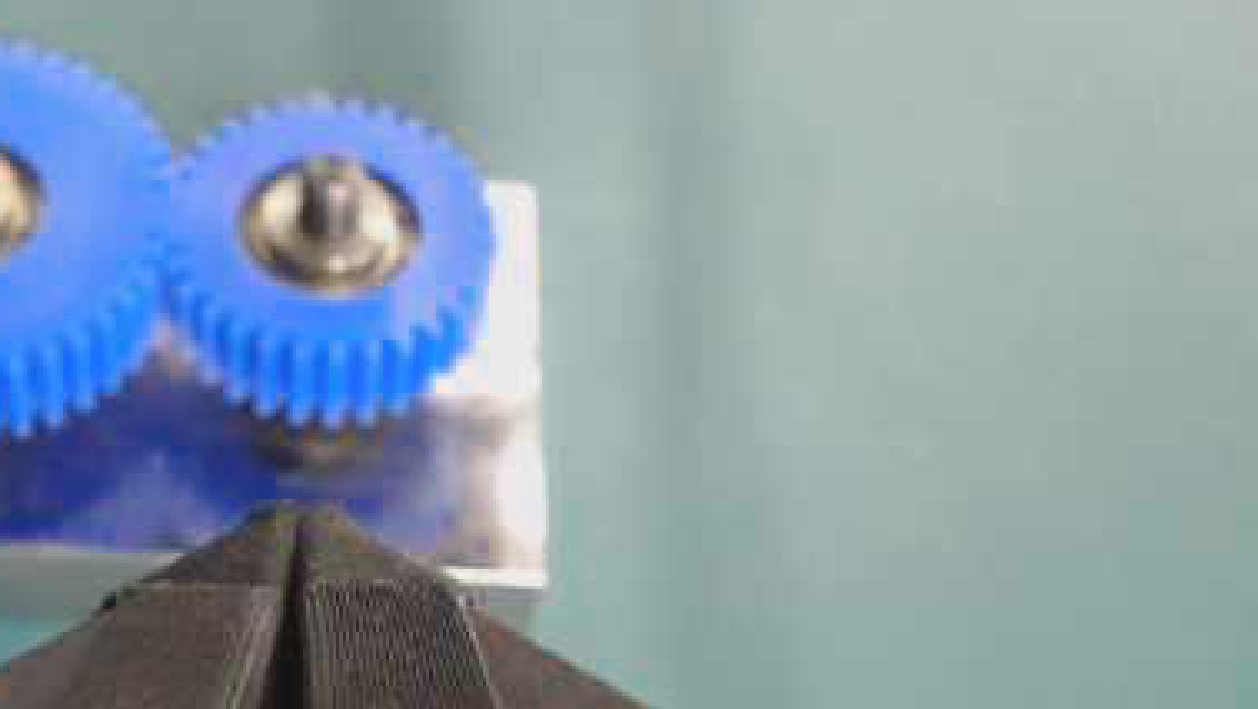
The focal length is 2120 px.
From this photo, how wide is the smaller blue gear @ 304,341?
[A] 23.8 centimeters
[B] 5.8 centimeters
[C] 14.9 centimeters
[D] 9.3 centimeters
Answer:
[B]
For this image, determine the depth of the smaller blue gear @ 304,341.
[A] 37.0 centimeters
[B] 67.9 centimeters
Answer:
[A]
